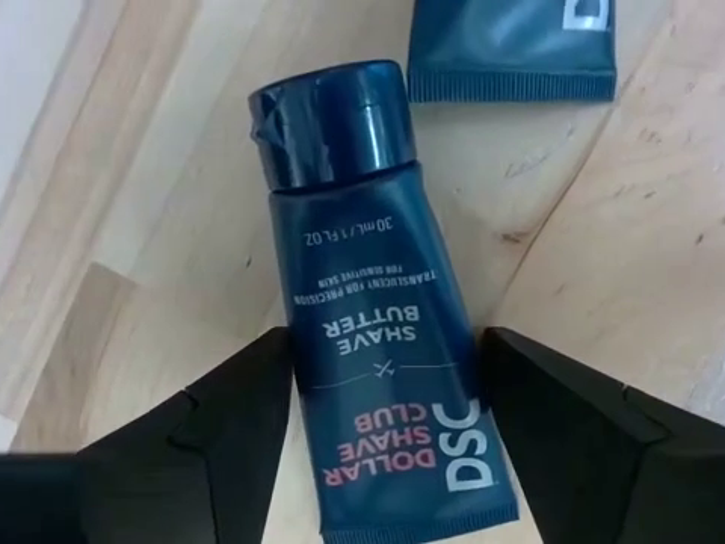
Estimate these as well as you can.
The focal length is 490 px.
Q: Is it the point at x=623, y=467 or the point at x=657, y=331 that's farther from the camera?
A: point at x=657, y=331
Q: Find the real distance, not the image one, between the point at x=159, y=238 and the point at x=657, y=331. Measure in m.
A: 0.108
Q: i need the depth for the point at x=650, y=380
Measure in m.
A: 0.104
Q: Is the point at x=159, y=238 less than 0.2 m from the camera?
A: Yep.
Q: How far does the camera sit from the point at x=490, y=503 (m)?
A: 0.089
